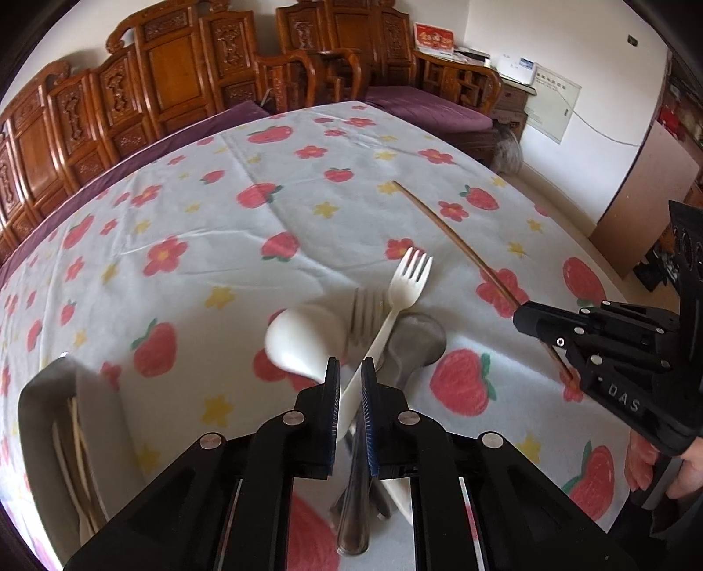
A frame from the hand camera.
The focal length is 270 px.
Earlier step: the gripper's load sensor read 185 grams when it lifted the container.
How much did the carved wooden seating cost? I can't tell the price of the wooden seating from the photo.
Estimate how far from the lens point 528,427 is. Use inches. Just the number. 5.9
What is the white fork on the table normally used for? Picking up and eating food
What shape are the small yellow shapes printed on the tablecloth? Five-pointed stars
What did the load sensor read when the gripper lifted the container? The load sensor read 185 grams.
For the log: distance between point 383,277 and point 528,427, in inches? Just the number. 6.5
